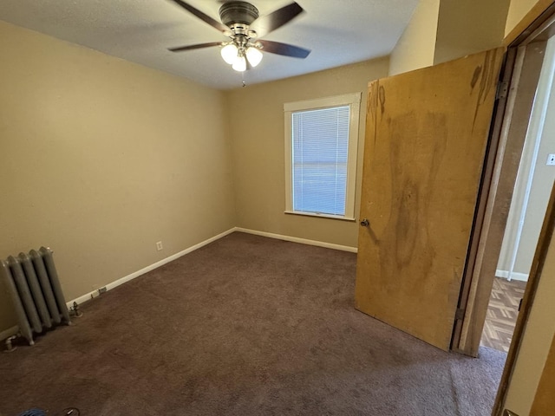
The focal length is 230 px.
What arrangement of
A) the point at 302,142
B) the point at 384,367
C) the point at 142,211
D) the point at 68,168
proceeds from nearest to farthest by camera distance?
1. the point at 384,367
2. the point at 68,168
3. the point at 142,211
4. the point at 302,142

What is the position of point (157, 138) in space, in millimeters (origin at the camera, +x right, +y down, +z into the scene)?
(-1533, -891, 2939)

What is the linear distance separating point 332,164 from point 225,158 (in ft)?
6.12

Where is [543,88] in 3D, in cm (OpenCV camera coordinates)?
(247, -111, 214)

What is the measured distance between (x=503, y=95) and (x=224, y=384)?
2.43 meters

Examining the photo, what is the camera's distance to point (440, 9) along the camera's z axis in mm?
1375

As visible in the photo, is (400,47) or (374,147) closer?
(374,147)

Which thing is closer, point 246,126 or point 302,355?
point 302,355

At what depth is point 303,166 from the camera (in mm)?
3537

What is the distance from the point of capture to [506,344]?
1756mm

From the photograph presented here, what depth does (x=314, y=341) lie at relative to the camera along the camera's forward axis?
71.9 inches

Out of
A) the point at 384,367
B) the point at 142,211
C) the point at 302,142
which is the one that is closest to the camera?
the point at 384,367

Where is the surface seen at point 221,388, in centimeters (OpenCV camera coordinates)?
(-36, 115, 147)

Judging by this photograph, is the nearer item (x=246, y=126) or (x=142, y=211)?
(x=142, y=211)

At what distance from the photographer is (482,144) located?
1.37m

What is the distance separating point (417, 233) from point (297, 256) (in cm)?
184

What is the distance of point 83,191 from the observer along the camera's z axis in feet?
7.63

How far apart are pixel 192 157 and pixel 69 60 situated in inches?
62.5

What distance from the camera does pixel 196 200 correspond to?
3586 millimetres

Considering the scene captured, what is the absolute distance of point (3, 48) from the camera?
70.1 inches

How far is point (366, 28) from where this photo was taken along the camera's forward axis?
2002mm

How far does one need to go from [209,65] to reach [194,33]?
2.35ft

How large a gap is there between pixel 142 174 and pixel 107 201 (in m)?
0.51
